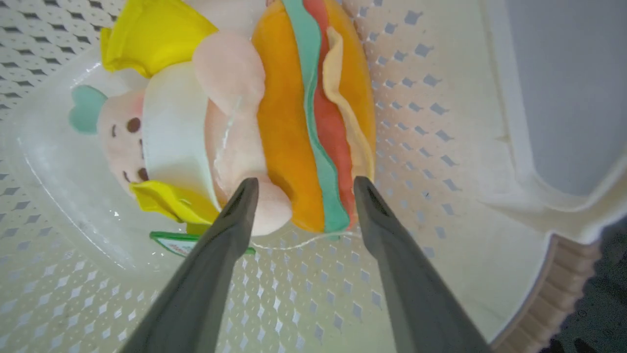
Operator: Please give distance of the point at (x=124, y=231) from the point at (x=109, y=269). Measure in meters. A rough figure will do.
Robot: 0.04
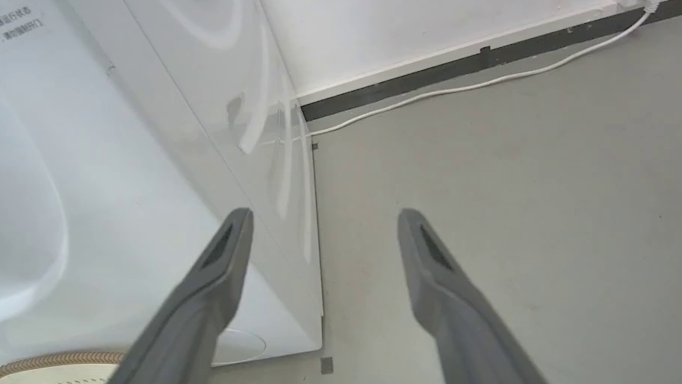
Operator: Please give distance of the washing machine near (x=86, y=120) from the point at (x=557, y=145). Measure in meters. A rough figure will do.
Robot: 0.65
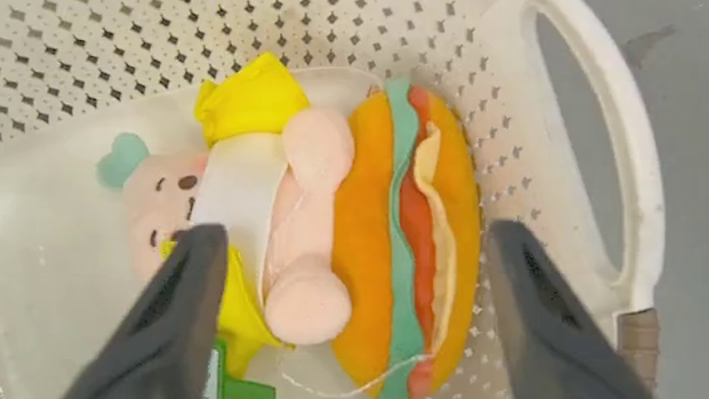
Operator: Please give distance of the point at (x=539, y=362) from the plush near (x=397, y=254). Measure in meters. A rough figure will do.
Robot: 0.19
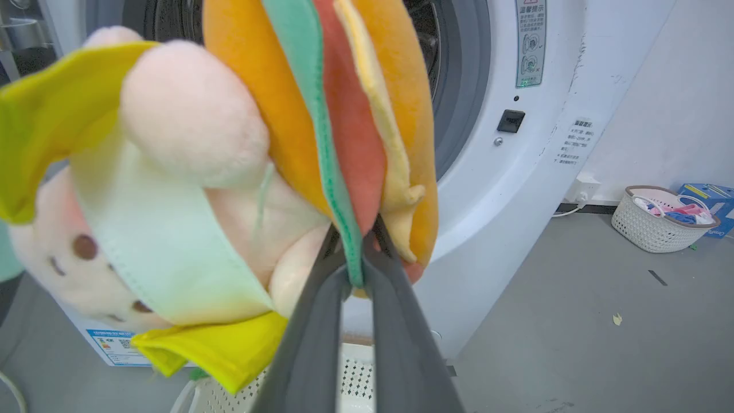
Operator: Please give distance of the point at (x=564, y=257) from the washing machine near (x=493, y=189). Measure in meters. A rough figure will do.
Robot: 0.75
